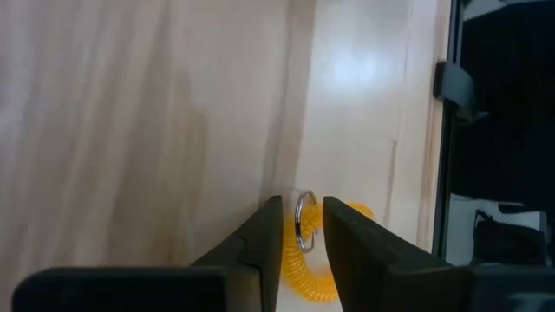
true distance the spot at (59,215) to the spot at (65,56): 1.5 inches
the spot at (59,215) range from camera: 2.7 inches
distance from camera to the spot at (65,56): 2.7 inches
